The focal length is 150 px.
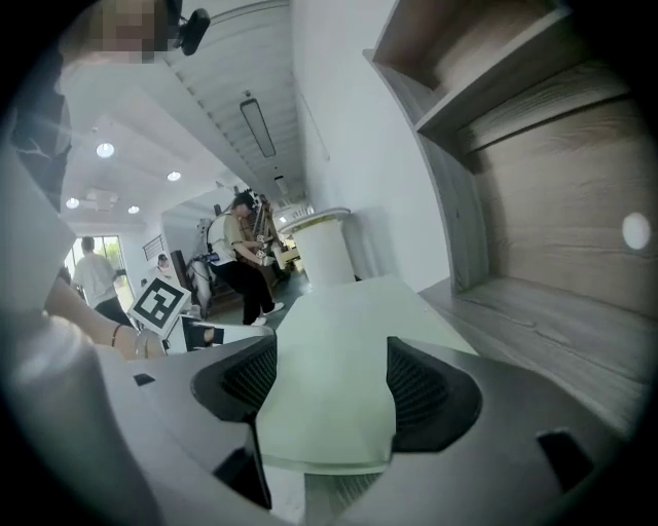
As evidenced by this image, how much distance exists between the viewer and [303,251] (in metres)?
0.873

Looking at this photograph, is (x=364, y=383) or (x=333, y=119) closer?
(x=364, y=383)

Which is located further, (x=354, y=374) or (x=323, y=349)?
(x=323, y=349)

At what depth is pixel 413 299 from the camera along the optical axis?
21.3cm

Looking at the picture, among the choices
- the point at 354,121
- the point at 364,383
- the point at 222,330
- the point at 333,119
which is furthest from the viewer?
the point at 333,119

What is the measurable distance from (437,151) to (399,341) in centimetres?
33.5

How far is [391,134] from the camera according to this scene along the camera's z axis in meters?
0.434

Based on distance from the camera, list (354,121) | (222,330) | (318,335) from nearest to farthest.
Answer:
(222,330) → (318,335) → (354,121)

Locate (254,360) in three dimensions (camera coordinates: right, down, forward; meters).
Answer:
(-0.037, 0.048, 0.064)

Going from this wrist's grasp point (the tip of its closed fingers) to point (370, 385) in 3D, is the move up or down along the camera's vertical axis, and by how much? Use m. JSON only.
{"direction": "down", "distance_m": 0.047}

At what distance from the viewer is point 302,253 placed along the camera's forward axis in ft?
2.900

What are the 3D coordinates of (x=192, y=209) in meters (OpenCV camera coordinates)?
(-3.043, -1.200, 2.693)

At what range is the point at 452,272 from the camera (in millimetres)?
255

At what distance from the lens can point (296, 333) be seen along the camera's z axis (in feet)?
0.717

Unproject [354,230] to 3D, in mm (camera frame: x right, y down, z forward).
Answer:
(210, -273, 1291)

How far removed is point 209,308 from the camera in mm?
2281

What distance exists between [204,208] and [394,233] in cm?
431.5

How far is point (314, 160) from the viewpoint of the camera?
177.7 cm

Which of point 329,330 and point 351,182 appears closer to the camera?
point 329,330

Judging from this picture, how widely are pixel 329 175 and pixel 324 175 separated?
0.777ft

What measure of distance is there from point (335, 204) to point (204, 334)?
162.2 cm

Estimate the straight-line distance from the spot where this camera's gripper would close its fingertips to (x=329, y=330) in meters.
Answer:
0.106

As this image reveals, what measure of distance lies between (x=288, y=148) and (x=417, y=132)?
3.143 metres

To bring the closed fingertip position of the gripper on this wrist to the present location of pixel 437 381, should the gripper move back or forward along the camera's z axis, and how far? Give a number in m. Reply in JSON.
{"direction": "back", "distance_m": 0.062}

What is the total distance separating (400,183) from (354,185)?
0.487m

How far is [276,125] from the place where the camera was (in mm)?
1840

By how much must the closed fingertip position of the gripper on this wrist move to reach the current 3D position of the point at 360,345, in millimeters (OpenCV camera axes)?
(41, 38, 50)
